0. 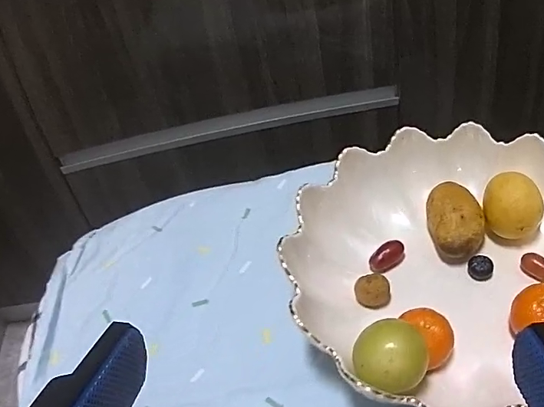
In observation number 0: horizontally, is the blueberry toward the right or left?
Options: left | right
right
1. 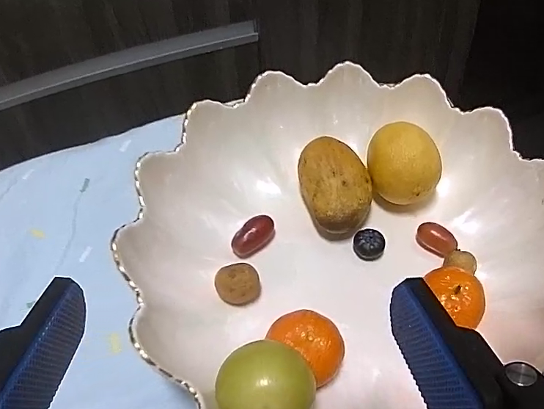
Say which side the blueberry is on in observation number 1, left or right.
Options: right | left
right
